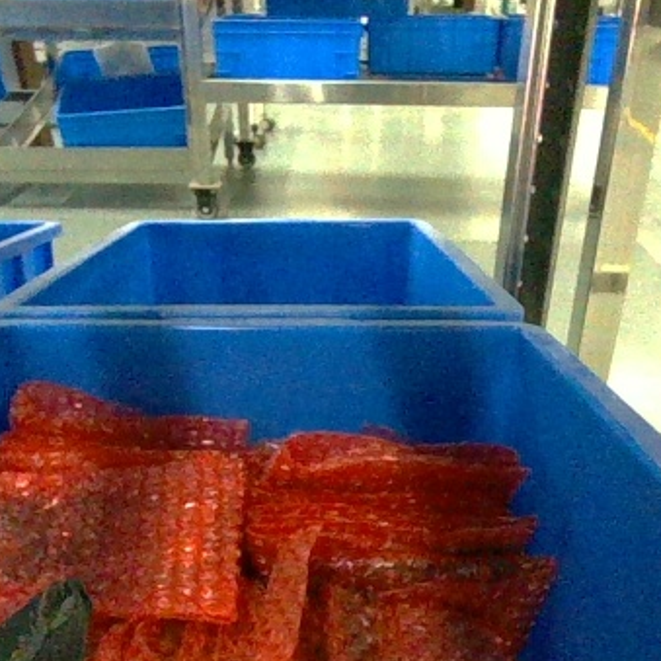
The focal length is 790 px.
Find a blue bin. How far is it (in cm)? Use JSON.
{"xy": [205, 272], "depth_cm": 93.7}
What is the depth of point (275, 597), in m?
0.339
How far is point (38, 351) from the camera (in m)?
0.479
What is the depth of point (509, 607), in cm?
39.6
